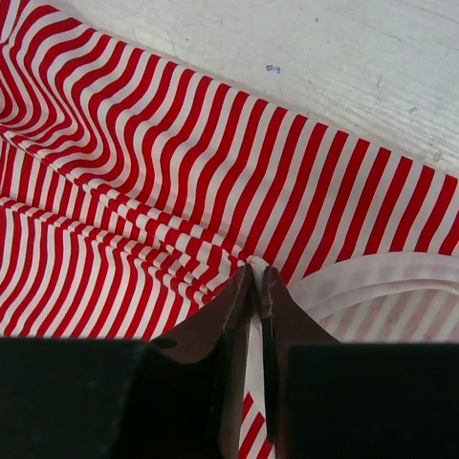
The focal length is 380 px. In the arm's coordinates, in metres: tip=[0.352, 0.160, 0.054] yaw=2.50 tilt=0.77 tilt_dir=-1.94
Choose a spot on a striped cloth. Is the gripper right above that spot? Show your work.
Striped cloth: at (130, 177)
Where the gripper would land: (277, 260)
Offset right in the picture ≈ -0.079 m
Offset up in the picture ≈ 0.039 m
Picture right, in the arm's axes = (cos(yaw), sin(yaw)) = (cos(2.50), sin(2.50)) = (-0.801, 0.598)
Picture up, in the arm's axes = (-sin(yaw), cos(yaw)) = (-0.598, -0.801)
Move = offset right · picture right + offset up · picture up = -0.079 · (-0.801, 0.598) + 0.039 · (-0.598, -0.801) = (0.040, -0.078) m
Target = tip + move = (0.352, 0.160) + (0.040, -0.078) = (0.392, 0.082) m
Distance to move = √(0.040² + (-0.078)²) = 0.088 m
Lined up (within 0.02 m)? 0.088 ≥ 0.02, so no
